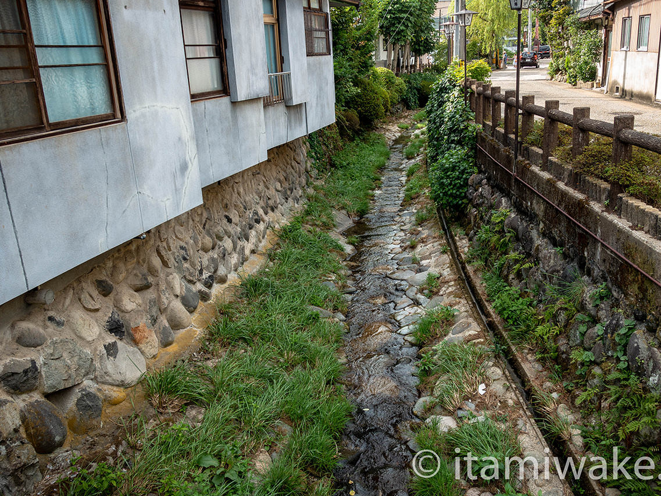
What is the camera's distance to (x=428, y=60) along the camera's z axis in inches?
1766

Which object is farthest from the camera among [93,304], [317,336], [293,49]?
[293,49]

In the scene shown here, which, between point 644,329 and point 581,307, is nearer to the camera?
point 644,329

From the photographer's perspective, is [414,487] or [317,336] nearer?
[414,487]

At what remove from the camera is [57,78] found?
4830 millimetres

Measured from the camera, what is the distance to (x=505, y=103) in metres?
9.44

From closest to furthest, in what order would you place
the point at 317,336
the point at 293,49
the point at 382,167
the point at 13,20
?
the point at 13,20
the point at 317,336
the point at 293,49
the point at 382,167

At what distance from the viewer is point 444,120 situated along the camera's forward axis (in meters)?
13.8

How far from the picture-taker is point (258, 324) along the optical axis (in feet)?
24.1

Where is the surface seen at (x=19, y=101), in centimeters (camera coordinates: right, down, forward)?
(-249, -118, 452)

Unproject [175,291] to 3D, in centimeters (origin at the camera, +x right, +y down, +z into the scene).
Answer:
(-192, 53, 692)

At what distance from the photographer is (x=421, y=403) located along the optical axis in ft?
21.1

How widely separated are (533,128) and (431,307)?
3493 millimetres

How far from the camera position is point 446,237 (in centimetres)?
1099

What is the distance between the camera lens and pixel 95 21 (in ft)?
16.9

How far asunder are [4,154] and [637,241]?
533 centimetres

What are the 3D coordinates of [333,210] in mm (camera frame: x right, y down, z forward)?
(96, -907, 12989)

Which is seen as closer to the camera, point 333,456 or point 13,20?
point 13,20

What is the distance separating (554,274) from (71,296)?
556cm

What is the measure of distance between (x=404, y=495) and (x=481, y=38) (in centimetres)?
4621

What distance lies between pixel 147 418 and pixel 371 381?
9.11 feet

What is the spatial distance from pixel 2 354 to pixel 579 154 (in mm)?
6329

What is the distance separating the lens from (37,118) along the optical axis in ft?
15.2
